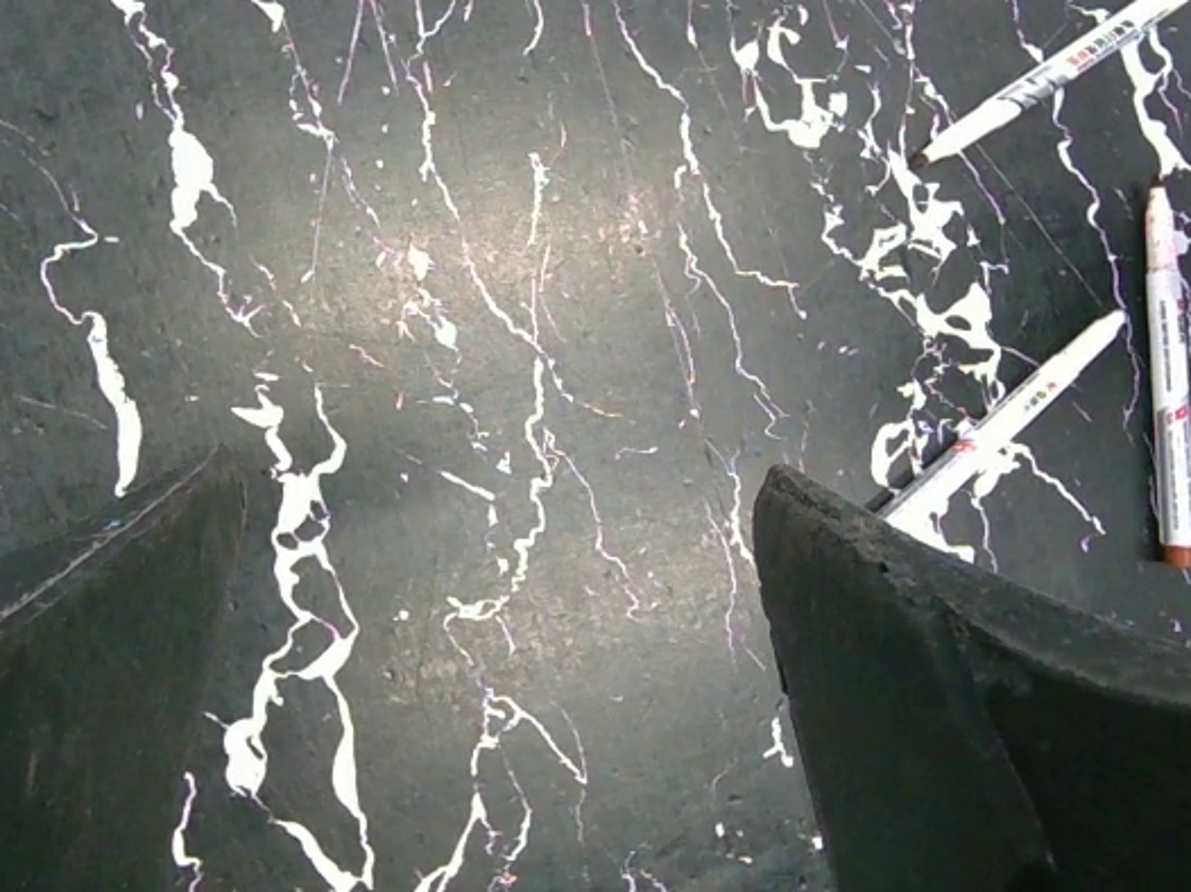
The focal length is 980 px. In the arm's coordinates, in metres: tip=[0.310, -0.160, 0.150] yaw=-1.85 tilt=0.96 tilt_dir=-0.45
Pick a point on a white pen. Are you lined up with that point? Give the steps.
White pen: at (1126, 26)
Spot straight below the gripper: (395, 455)
Offset right in the image ≈ 0.243 m
Offset up in the image ≈ 0.143 m
Image right, in the arm's axes = (cos(yaw), sin(yaw)) = (cos(-1.85), sin(-1.85)) = (-0.276, -0.961)
Image up, in the arm's axes = (-sin(yaw), cos(yaw)) = (0.961, -0.276)
Move = offset right × image right + offset up × image up = 0.243 × (-0.276, -0.961) + 0.143 × (0.961, -0.276) = (0.070, -0.273) m
New position = tip + move = (0.310, -0.160) + (0.070, -0.273) = (0.380, -0.433) m
Length of the move = √(0.070² + (-0.273)²) = 0.282 m
Lined up (within 0.02 m)? 0.282 ≥ 0.02, so no
